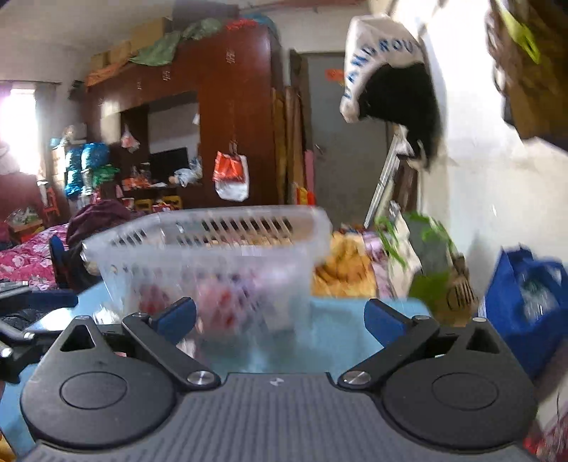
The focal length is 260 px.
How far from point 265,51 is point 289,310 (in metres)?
2.601

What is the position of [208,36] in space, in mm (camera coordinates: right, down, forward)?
(-748, -2068, 2091)

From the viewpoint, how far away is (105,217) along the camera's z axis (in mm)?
1241

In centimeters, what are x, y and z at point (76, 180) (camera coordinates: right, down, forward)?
(-255.5, -69.8, 251.7)

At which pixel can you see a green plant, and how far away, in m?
(439,230), 0.721 m

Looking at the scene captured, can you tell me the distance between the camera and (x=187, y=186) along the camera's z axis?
263.8 centimetres

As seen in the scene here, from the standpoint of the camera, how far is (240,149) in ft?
7.912

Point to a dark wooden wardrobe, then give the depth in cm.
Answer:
[231, 106], 230.2 cm

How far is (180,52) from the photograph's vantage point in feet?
7.197

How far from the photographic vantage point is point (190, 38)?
6.985 ft

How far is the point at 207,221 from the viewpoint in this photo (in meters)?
0.397

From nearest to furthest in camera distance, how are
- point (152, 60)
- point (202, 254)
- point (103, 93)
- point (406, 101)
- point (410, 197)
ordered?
point (202, 254) < point (406, 101) < point (410, 197) < point (152, 60) < point (103, 93)

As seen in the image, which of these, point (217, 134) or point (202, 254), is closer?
point (202, 254)

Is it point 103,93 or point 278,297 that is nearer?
point 278,297

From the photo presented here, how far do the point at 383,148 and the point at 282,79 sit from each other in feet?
4.256

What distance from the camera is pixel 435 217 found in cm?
117.6

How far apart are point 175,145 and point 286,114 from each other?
1.474 metres

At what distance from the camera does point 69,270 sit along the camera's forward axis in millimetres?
816

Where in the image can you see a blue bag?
(525, 301)

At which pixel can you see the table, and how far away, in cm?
(337,320), 31.6 cm

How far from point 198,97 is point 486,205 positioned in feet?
8.517
